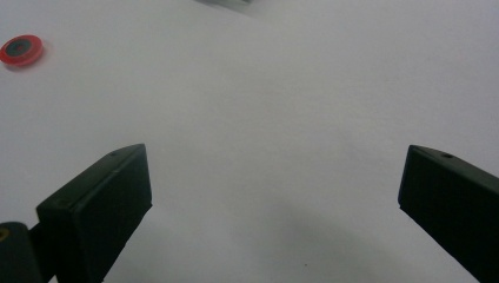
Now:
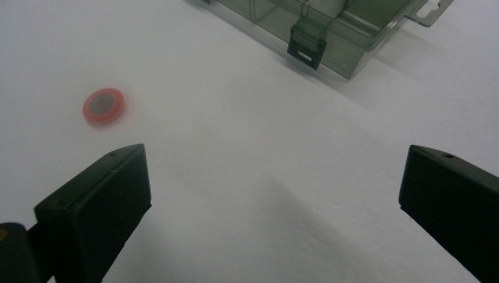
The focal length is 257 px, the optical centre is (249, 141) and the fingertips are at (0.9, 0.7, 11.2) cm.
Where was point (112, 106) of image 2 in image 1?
[28, 50]
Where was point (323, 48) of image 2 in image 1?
out of view
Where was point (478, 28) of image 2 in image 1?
out of view
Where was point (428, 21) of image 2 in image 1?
out of view
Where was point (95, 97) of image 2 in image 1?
[12, 42]
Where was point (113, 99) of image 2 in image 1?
[30, 44]
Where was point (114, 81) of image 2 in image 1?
[33, 28]
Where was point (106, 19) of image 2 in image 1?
out of view
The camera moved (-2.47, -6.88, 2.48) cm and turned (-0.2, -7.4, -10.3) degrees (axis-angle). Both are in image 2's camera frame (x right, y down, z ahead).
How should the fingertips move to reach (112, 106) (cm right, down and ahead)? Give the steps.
Match in image 1: (28, 50)
Lens distortion: small
With the camera's turn undone = (28, 50) rotated by (0.2, 7.4, 10.3) degrees = (97, 25)
Shift in y = 25 - 106 = -81 px
Pixels from centre = 25 - 141 = -116 px
Depth = (focal length * move down - pixels from centre * move ahead) / shift = (257 * (-6.88) - (-116) * 2.48) / (-81) = (-1768.16 - (-287.68)) / (-81) = -1480.48 / (-81) = 18.3 cm
Right of the camera = (x - centre x) * depth / focal length = (112 - 249) * 18.3 / 257 = -9.8 cm
Down from the camera = (y - centre y) * depth / focal length = (106 - 141) * 18.3 / 257 = -2.5 cm
Offset = (right, down, depth) - fingertips = (-9.8, -2.5, 18.3) - (0.9, 0.7, 11.2) = (-10.7, -3.2, 7.1) cm
Would closing now pinch that exact spot? no
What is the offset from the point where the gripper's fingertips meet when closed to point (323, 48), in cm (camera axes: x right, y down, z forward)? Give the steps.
Match in image 1: out of view, so can't triangulate
Estimated depth ≈ 17.2 cm
Right of the camera = (x - centre x) * depth / focal length = (323 - 249) * 17.2 / 257 = 5.0 cm
Down from the camera = (y - centre y) * depth / focal length = (48 - 141) * 17.2 / 257 = -6.2 cm
Offset = (right, down, depth) - fingertips = (5.0, -6.2, 17.2) - (0.9, 0.7, 11.2) = (4.1, -6.9, 6.0) cm
Would closing now pinch that exact spot? no
